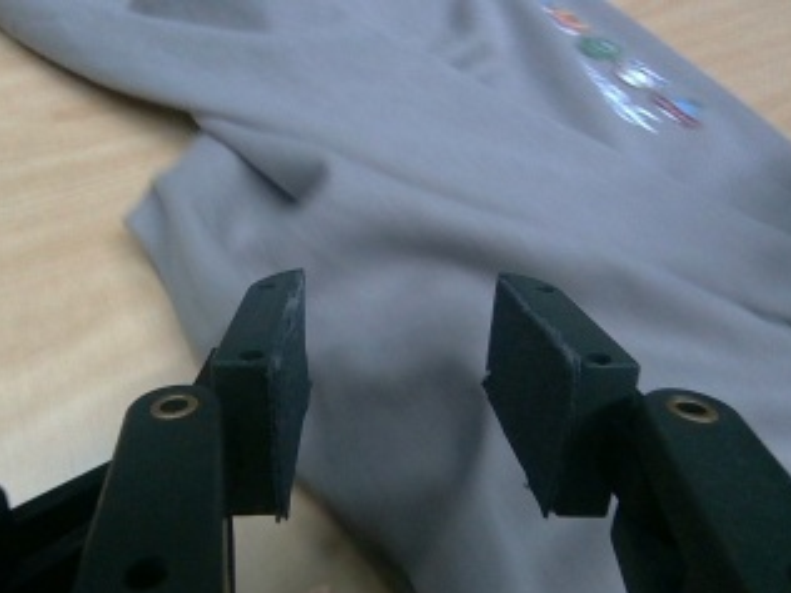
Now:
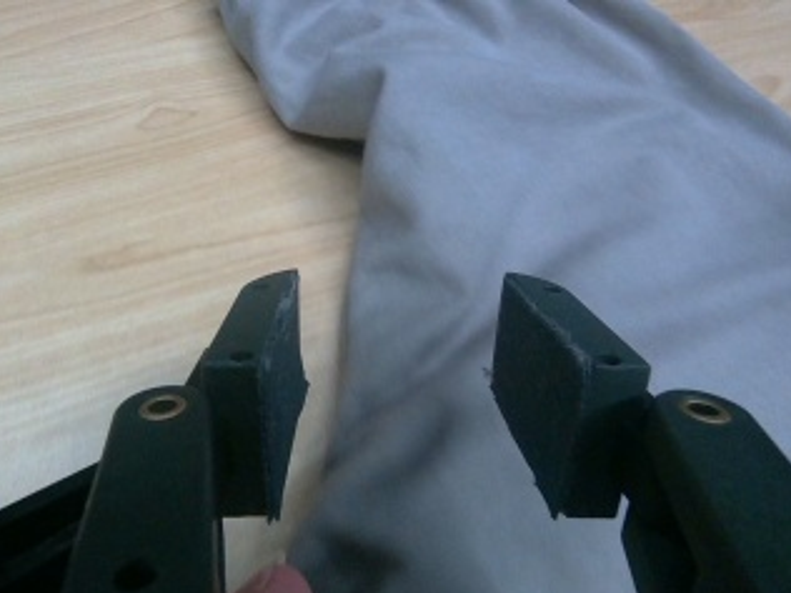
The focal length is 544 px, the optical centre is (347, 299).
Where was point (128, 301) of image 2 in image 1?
[92, 139]
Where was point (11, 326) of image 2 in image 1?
out of view
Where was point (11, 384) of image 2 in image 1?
out of view
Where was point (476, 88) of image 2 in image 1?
out of view
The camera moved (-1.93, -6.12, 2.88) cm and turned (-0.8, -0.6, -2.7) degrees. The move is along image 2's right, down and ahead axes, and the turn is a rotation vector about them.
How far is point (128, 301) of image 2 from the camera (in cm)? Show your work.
In image 1: (92, 139)
Lens distortion: small
With the camera's turn undone = (92, 139) rotated by (0.8, 0.6, 2.7) degrees = (106, 120)
Disparity in y = 120 - 301 = -181 px
Pixels from centre = 120 - 299 = -179 px
Depth = (focal length * move down - pixels from centre * move ahead) / disparity = (544 * (-6.12) - (-179) * 2.88) / (-181) = (-3329.28 - (-515.52)) / (-181) = -2813.76 / (-181) = 15.5 cm
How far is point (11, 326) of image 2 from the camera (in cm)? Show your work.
In image 1: out of view, so can't triangulate
Depth ≈ 14.6 cm
